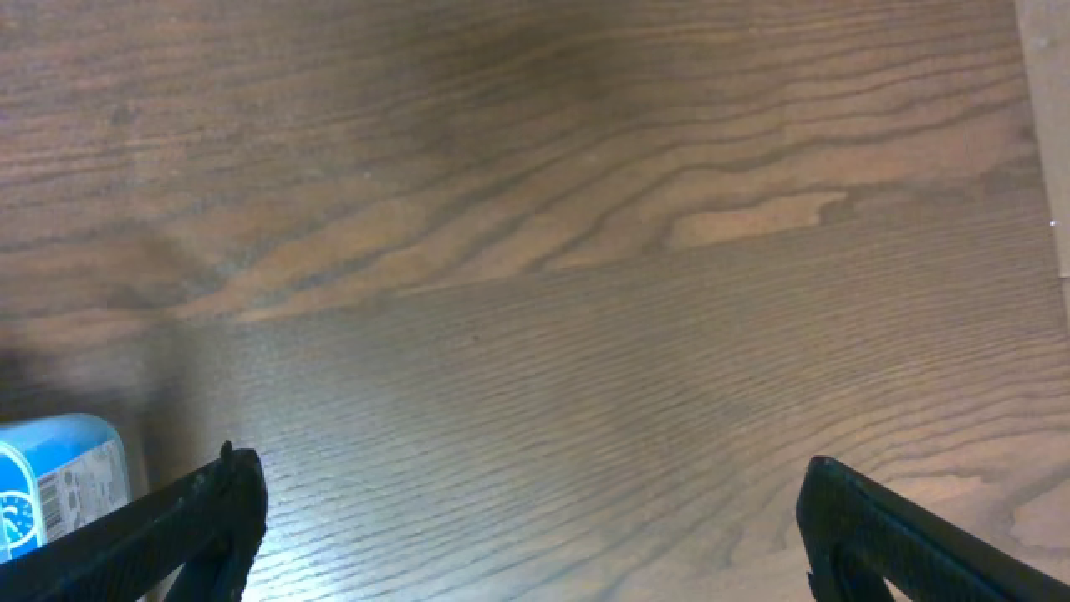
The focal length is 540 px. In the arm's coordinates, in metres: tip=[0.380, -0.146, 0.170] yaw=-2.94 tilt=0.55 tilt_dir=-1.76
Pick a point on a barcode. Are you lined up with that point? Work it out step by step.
Barcode: at (50, 482)
Spot straight below the gripper: (450, 396)
Error right in the picture: about -0.147 m
Error up in the picture: about -0.025 m
Picture right, in the arm's axes = (cos(yaw), sin(yaw)) = (cos(-2.94), sin(-2.94)) = (-0.980, -0.200)
Picture up, in the arm's axes = (-sin(yaw), cos(yaw)) = (0.200, -0.980)
Move = error right * picture right + error up * picture up = -0.147 * (-0.980, -0.200) + (-0.025) * (0.200, -0.980) = (0.139, 0.054) m
New position = tip + move = (0.380, -0.146) + (0.139, 0.054) = (0.519, -0.092) m
Distance to move = sqrt(0.139^2 + 0.054^2) = 0.149 m
Lined up (within 0.02 m)? 0.149 >= 0.02, so no
